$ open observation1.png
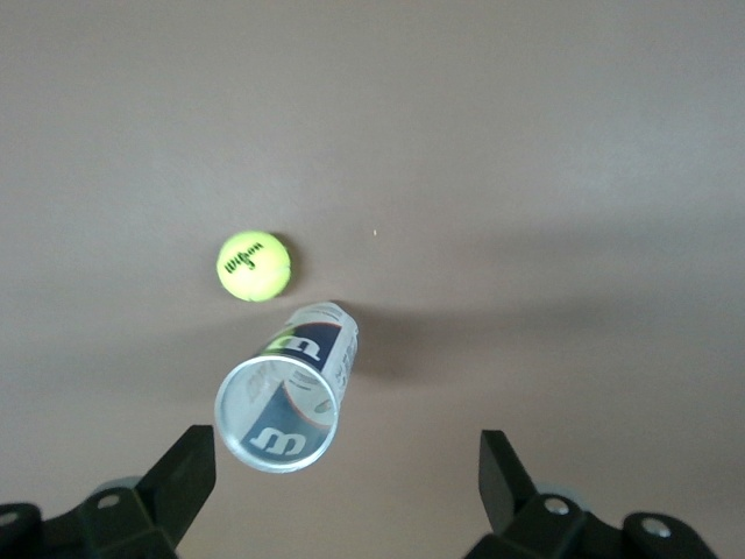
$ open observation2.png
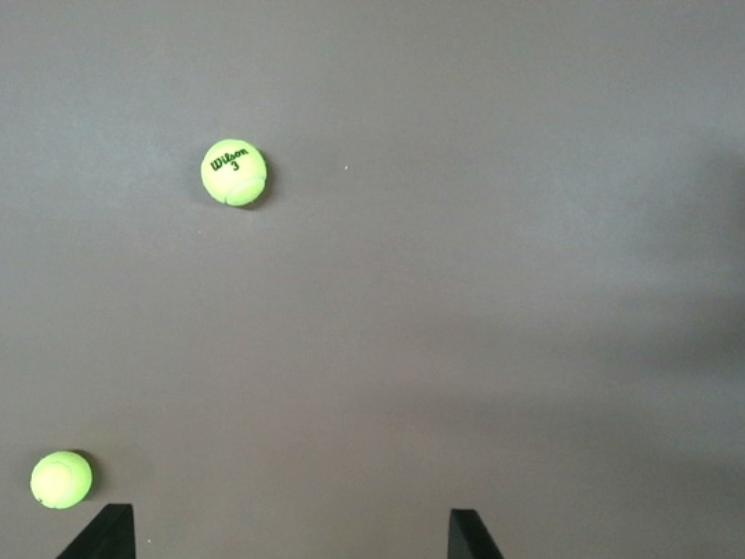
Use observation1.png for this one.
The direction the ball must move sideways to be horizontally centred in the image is right.
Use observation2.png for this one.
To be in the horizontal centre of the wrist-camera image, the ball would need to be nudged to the right.
